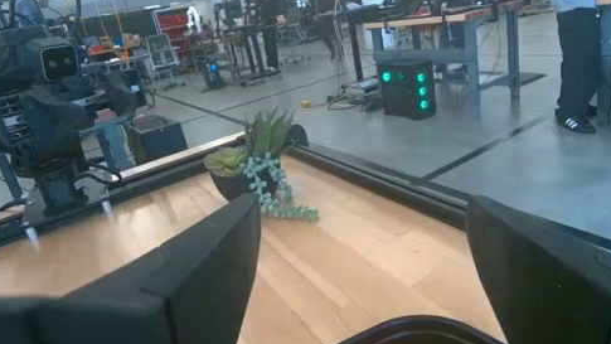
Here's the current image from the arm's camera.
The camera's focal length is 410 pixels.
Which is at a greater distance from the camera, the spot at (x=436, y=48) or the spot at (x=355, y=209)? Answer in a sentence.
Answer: The spot at (x=436, y=48) is more distant.
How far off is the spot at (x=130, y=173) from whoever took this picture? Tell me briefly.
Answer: Approximately 78.7 cm.
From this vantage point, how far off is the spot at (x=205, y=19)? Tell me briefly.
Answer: Somewhere near 435.8 cm.
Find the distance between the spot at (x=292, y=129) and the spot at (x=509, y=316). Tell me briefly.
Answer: Estimated: 70.8 cm.
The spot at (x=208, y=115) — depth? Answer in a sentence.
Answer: That's 393.3 cm.
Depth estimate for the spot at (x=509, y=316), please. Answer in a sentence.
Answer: The depth is 8.5 cm.
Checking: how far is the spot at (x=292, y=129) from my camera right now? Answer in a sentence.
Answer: The spot at (x=292, y=129) sits about 78.1 cm away.
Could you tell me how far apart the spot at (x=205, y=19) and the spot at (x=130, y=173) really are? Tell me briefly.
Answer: roughly 400.0 cm
